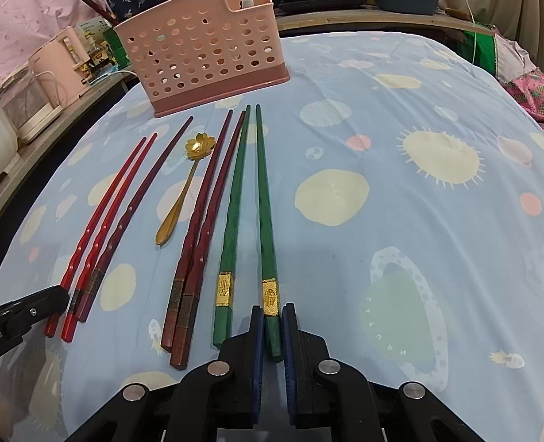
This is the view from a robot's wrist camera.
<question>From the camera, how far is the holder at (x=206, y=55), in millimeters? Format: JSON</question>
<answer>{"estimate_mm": 273}</answer>
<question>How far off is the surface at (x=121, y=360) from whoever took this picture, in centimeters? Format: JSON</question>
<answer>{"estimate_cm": 12.2}</answer>
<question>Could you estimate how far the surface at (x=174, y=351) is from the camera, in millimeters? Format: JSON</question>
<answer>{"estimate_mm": 116}</answer>
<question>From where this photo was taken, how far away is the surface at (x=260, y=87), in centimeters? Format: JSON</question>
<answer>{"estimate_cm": 30.2}</answer>
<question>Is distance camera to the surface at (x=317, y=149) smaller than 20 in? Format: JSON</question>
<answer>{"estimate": true}</answer>
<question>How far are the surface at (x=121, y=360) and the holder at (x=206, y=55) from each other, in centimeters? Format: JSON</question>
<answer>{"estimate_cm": 31.0}</answer>
